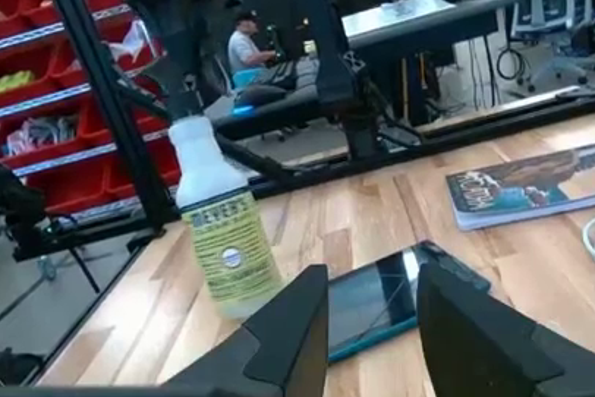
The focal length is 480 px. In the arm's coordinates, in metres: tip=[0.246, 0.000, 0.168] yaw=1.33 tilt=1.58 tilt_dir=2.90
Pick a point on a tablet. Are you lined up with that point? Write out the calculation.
Tablet: pixel (371, 293)
Spot straight below the gripper: below the image
Error right in the image: about -0.018 m
Error up in the image: about 0.290 m
Image right, in the arm's axes = (cos(yaw), sin(yaw)) = (cos(1.33), sin(1.33)) = (0.238, 0.971)
Image up, in the arm's axes = (-sin(yaw), cos(yaw)) = (-0.971, 0.238)
Move = error right * image right + error up * image up = -0.018 * (0.238, 0.971) + 0.290 * (-0.971, 0.238) = (-0.286, 0.052) m
New position = tip + move = (0.246, 0.000) + (-0.286, 0.052) = (-0.040, 0.052) m
Length of the move = sqrt((-0.286)^2 + 0.052^2) = 0.291 m
Lined up (within 0.02 m)? 0.291 >= 0.02, so no
